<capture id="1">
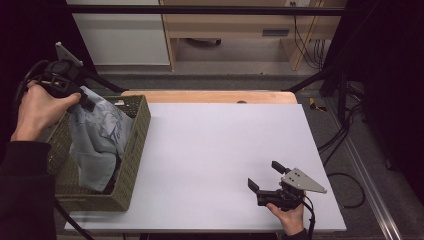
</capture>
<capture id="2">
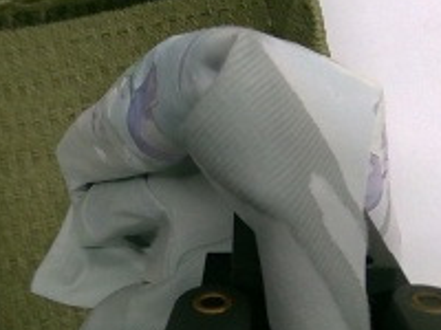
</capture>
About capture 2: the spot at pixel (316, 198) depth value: 0.073 m
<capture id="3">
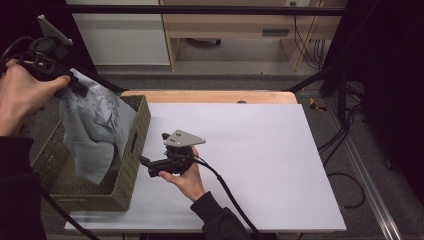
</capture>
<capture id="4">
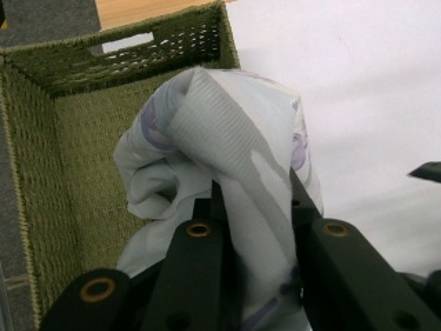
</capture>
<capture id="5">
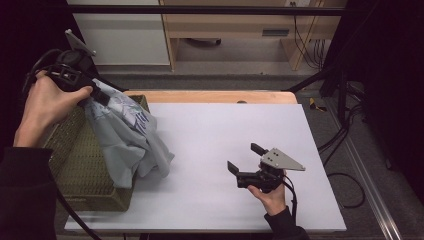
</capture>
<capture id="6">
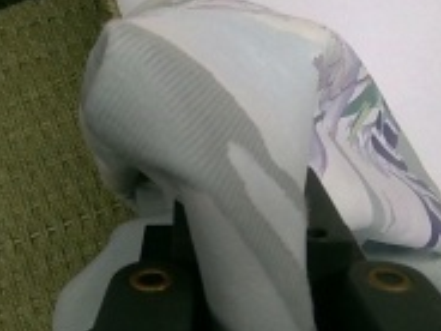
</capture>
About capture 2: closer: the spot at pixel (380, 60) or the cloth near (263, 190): the cloth near (263, 190)
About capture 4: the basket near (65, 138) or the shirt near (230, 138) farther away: the basket
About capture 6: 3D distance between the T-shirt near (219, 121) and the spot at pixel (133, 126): 0.012 m
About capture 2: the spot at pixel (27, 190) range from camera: 0.356 m
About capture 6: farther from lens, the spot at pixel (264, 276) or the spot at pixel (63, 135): the spot at pixel (63, 135)
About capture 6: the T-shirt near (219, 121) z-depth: 0.074 m
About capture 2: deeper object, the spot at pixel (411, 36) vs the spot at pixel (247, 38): the spot at pixel (411, 36)
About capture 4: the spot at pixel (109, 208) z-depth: 0.409 m
